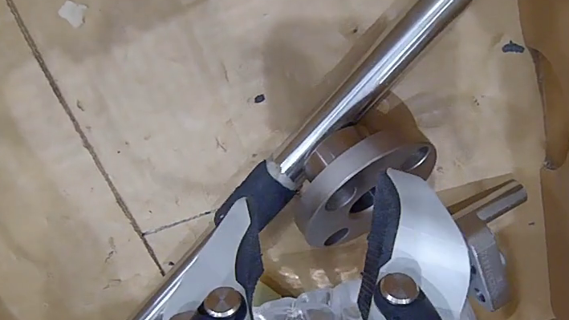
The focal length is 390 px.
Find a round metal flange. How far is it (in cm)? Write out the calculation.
Location: (334, 205)
Edge pixels: (299, 228), (400, 138)
Span in pixels = √((400 - 299)² + (228 - 138)²) = 135 px
Physical span ≈ 4.6 cm
Depth = focal length × physical span / span in pixels = 390 × 4.6 / 135 = 13.3 cm
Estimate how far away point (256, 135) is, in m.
0.15
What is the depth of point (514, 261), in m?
0.17
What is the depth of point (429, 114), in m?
0.15
